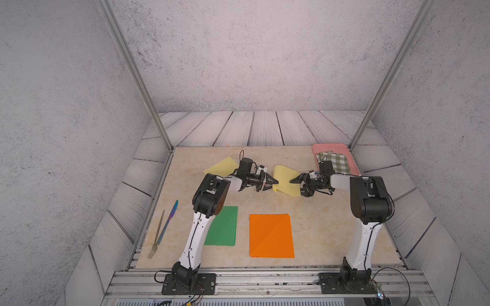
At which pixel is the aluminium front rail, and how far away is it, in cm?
(237, 287), 74.1 cm
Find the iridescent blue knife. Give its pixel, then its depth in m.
(173, 211), 0.949 m
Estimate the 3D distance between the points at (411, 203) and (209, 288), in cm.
90.1
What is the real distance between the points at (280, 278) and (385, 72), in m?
1.035
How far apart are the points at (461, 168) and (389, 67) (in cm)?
53.1
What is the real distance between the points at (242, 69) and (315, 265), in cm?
92.6
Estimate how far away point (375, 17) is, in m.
0.758
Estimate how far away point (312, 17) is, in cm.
75.8
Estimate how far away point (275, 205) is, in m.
0.971
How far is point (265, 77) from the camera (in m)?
0.937
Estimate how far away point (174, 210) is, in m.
0.949
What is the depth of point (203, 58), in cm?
87.5
